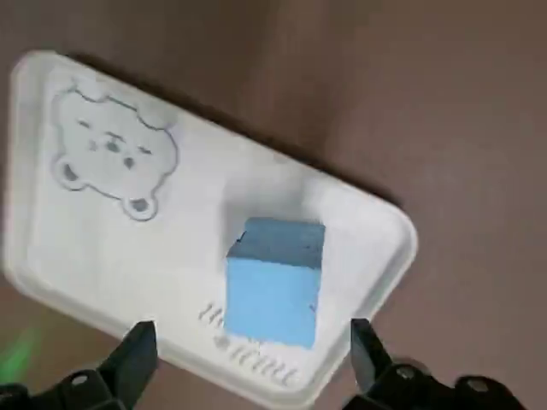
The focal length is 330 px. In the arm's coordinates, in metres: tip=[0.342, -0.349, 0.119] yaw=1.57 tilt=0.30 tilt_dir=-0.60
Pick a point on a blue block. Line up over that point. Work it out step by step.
Blue block: pixel (271, 296)
Spot straight below the gripper: (276, 263)
Gap right in the image ≈ -0.003 m
Gap up in the image ≈ -0.022 m
Image right, in the arm's axes = (cos(yaw), sin(yaw)) = (cos(1.57), sin(1.57)) = (0.001, 1.000)
Image up, in the arm's axes = (-sin(yaw), cos(yaw)) = (-1.000, 0.001)
Move = gap right × image right + gap up × image up = -0.003 × (0.001, 1.000) + (-0.022) × (-1.000, 0.001) = (0.022, -0.003) m
Target = tip + move = (0.342, -0.349) + (0.022, -0.003) = (0.364, -0.352) m
Distance to move = √(0.022² + (-0.003)²) = 0.022 m
Lined up to begin with (within 0.02 m)? 0.022 ≥ 0.02, so no
